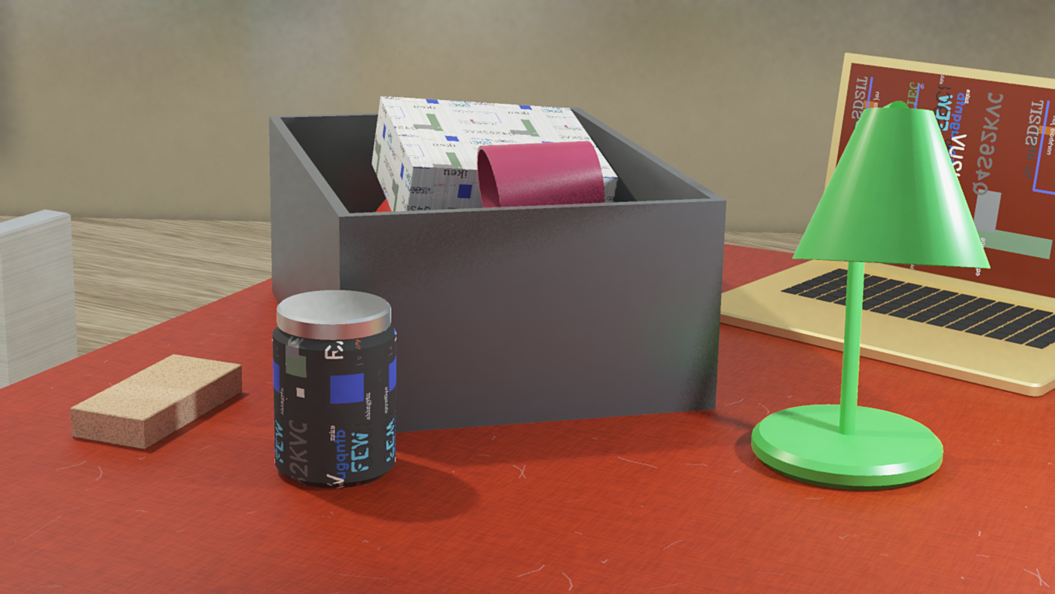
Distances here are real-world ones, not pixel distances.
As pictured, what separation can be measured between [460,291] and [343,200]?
392 mm

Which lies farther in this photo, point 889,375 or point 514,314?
point 889,375

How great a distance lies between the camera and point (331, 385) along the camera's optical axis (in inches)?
49.37

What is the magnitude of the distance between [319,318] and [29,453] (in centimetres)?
25.5

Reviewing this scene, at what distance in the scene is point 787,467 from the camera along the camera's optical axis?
1.312 m

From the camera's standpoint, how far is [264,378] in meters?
1.504

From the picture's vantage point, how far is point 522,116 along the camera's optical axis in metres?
1.663

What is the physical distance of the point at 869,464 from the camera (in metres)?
1.297

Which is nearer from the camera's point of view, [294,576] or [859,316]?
[294,576]

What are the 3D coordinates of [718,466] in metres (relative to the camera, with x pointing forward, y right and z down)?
(1.337, 0.139, 0.123)

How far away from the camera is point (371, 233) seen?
52.84 inches

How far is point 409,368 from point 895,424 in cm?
36.8

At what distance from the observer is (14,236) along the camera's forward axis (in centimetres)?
316.3

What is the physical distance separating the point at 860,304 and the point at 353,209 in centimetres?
57.1

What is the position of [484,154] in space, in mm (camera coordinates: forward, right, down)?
(1487, -35, -115)

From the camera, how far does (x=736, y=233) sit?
5205 millimetres
